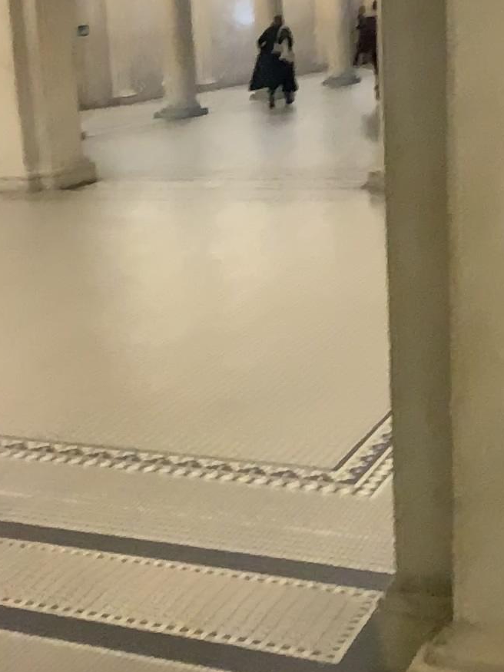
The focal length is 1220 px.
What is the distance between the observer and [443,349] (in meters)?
2.49

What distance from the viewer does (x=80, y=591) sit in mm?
3436

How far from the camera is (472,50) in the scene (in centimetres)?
222

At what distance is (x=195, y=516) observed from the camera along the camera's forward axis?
3918 millimetres

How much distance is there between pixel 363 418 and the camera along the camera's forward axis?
15.6 feet
